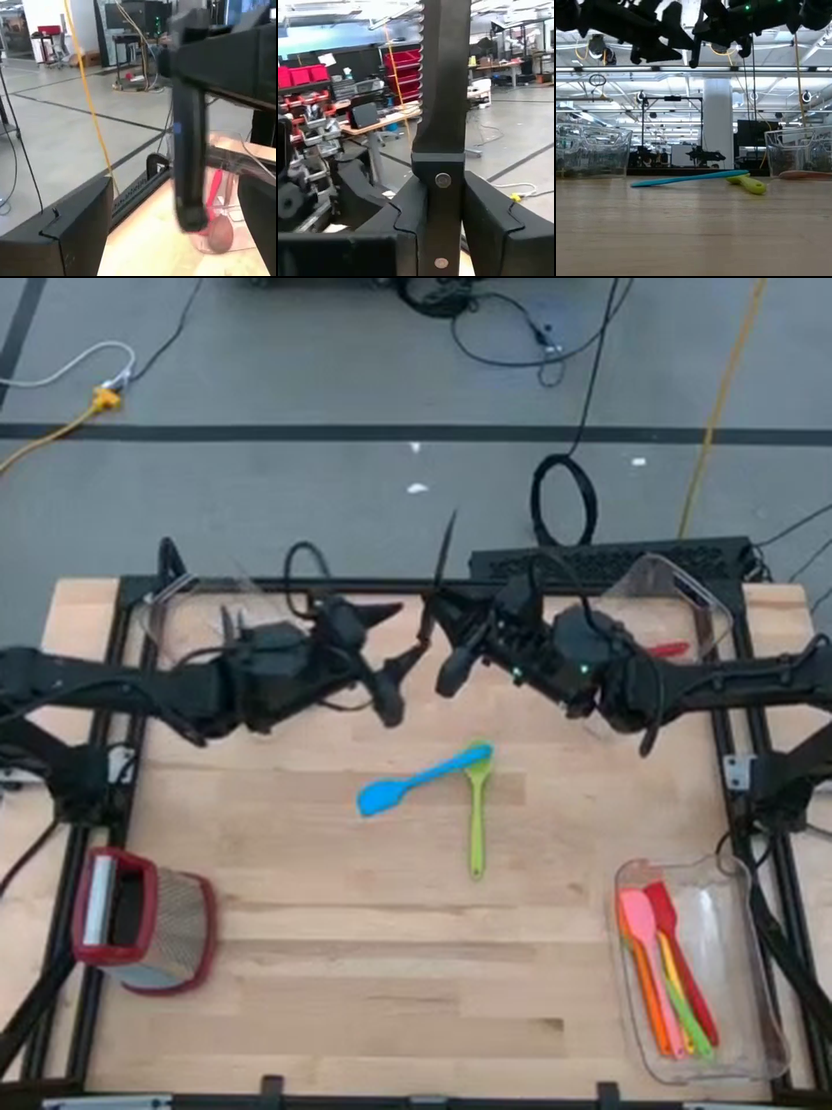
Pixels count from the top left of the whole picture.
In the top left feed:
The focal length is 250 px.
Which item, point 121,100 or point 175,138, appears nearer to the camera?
point 175,138

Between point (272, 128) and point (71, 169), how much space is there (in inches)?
73.68

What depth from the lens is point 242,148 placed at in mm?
648

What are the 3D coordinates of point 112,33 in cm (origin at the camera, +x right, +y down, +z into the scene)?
(-52.1, -220.8, 531.6)

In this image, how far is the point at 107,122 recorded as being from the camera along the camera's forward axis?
3367 mm

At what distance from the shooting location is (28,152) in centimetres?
269.1

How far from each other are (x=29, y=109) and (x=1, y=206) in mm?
2524

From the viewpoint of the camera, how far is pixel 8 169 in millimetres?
2385

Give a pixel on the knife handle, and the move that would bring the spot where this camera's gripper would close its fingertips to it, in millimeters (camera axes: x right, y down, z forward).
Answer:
(216, 184), offset (156, 81, 424)

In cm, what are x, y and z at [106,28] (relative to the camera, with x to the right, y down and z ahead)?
(-67.0, -238.9, 547.3)

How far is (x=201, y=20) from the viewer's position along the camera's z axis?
10.4cm

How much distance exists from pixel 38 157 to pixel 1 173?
370 millimetres

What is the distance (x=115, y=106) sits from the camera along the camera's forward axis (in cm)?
397.8

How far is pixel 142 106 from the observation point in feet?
12.663

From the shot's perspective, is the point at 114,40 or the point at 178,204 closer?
the point at 178,204

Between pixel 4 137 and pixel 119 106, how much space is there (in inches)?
66.17

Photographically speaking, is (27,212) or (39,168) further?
(39,168)

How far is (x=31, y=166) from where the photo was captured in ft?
7.974
